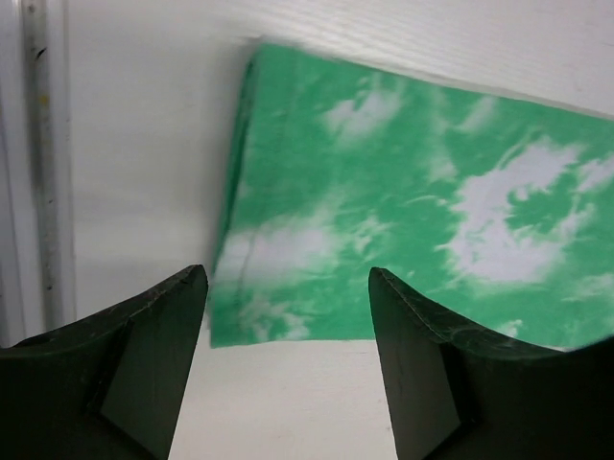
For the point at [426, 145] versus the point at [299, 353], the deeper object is the point at [299, 353].
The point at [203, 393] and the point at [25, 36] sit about 0.200 m from each other.
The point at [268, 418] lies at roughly 0.255 m from the camera.
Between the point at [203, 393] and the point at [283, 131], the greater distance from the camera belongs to the point at [203, 393].
